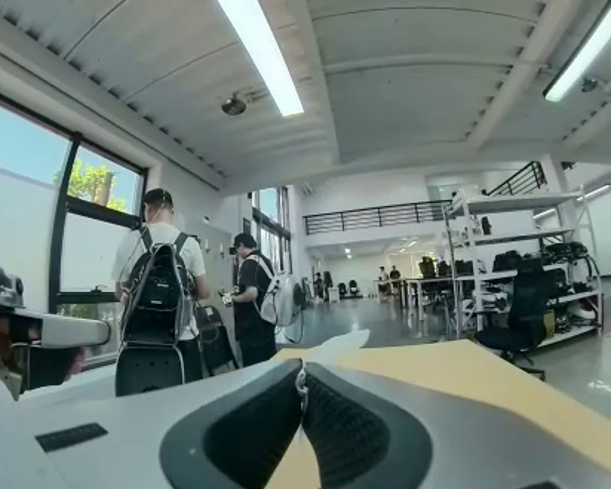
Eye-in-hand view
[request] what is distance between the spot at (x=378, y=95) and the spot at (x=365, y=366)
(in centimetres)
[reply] 228.8 cm
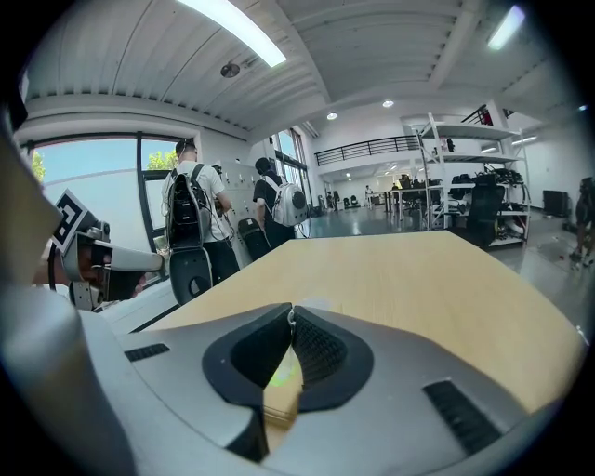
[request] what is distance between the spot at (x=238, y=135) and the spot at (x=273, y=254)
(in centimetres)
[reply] 285.5 cm
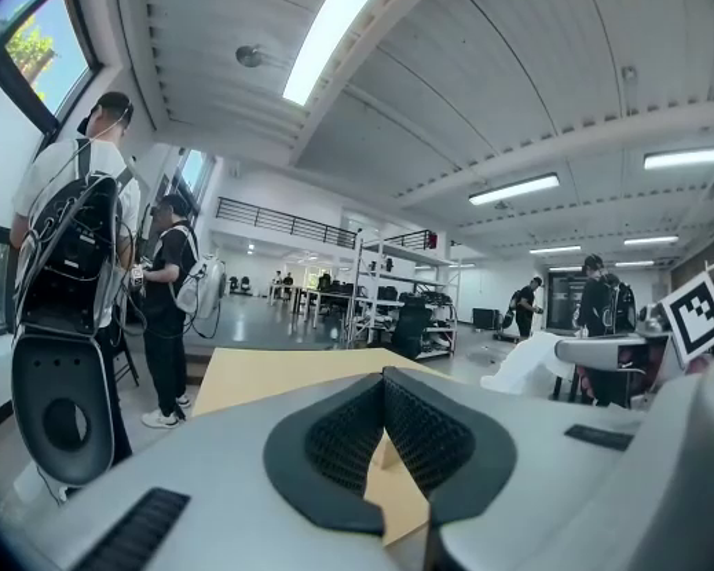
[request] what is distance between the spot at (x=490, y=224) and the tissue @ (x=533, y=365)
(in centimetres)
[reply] 438.7 cm
